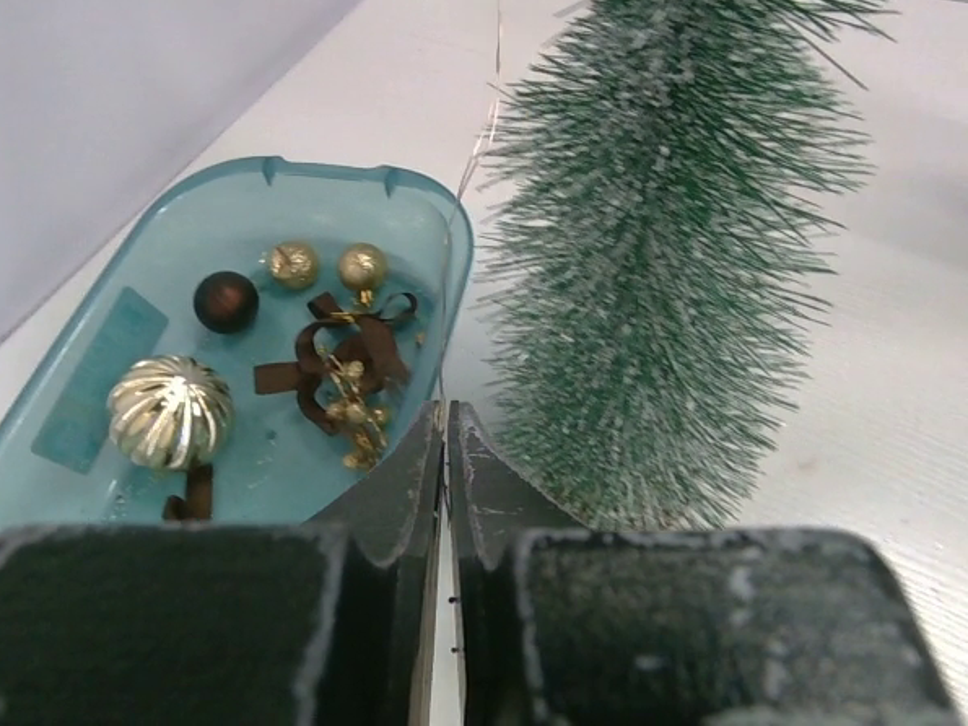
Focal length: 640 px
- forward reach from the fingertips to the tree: 7.8 cm.
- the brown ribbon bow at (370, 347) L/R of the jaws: Left.
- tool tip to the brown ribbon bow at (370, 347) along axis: 19.6 cm.
